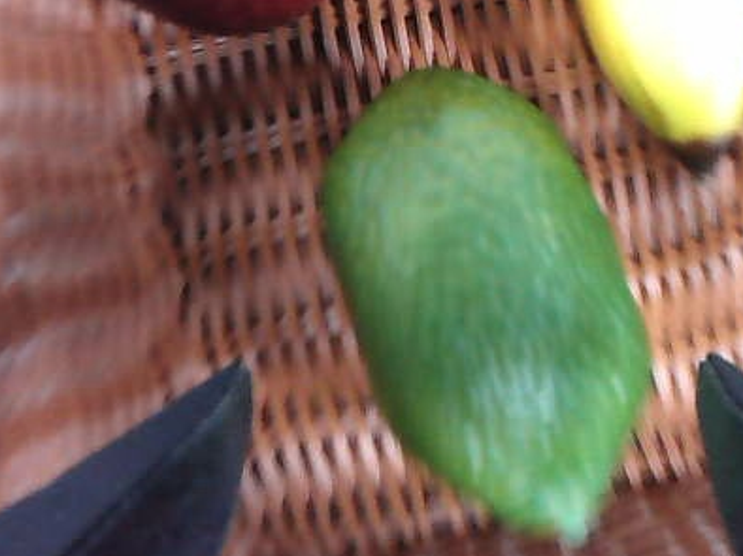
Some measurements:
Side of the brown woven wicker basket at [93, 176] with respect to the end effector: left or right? left
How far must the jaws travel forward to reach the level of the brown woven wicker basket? ~5.9 cm
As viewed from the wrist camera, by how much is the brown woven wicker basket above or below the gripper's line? up: 1.0 cm
